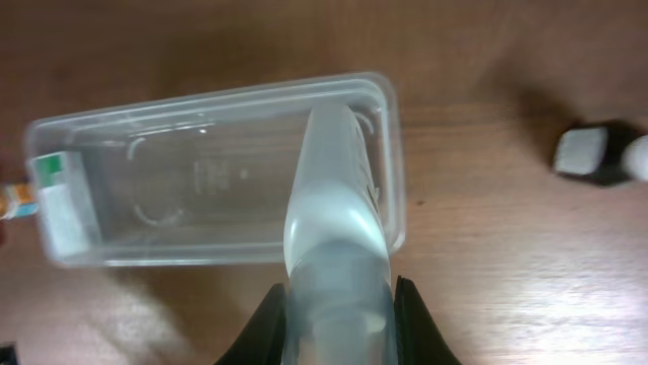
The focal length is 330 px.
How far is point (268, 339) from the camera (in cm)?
6.3
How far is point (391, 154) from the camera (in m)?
0.33
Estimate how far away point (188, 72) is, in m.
0.36
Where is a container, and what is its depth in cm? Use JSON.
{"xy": [163, 175], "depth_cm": 37.8}
